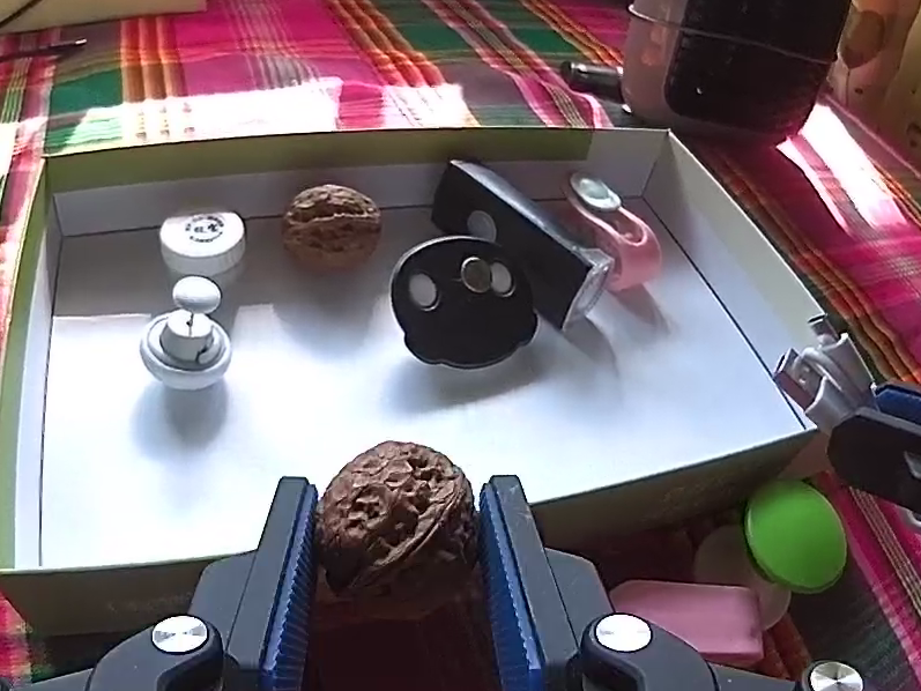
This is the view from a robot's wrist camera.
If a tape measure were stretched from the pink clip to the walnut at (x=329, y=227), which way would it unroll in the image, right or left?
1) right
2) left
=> 2
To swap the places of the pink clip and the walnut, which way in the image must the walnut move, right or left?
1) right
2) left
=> 1
